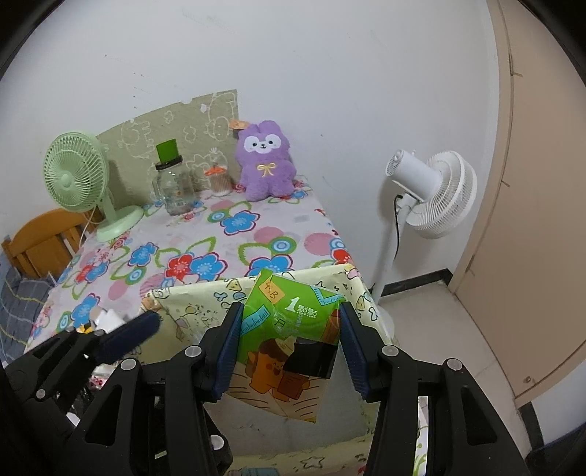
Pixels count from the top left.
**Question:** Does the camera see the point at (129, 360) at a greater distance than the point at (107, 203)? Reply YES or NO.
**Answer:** NO

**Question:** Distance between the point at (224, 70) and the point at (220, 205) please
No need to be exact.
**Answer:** I get 379 millimetres.

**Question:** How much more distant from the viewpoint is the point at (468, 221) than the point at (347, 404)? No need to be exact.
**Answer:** Around 699 millimetres deeper.

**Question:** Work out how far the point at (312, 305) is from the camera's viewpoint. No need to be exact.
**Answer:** I'd estimate 111 millimetres.

